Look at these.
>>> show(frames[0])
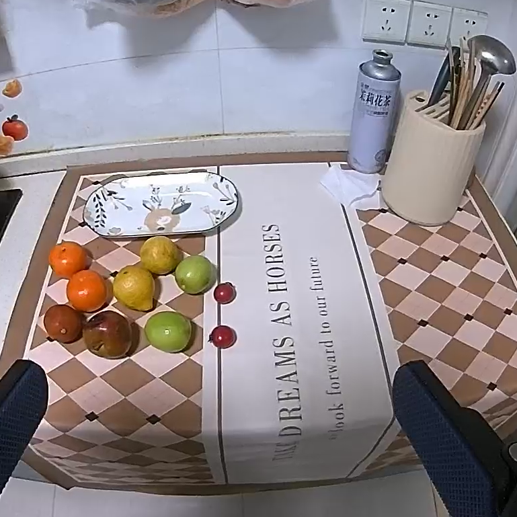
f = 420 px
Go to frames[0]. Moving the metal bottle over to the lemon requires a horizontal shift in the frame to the left.
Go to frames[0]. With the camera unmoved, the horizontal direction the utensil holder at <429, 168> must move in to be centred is left.
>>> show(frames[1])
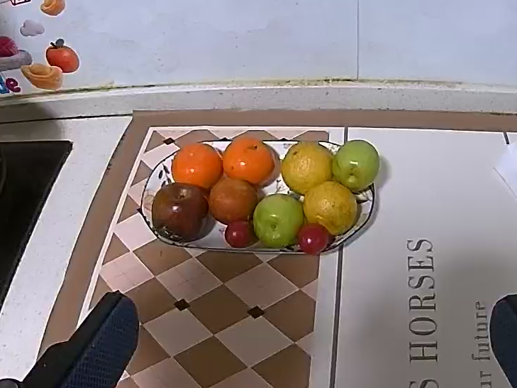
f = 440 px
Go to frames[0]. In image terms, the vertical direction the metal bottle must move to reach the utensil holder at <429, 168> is down.
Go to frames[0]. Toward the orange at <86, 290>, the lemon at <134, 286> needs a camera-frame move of 75 mm left, 7 mm down and 5 mm forward.
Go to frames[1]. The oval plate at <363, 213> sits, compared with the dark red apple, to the right in the photo.
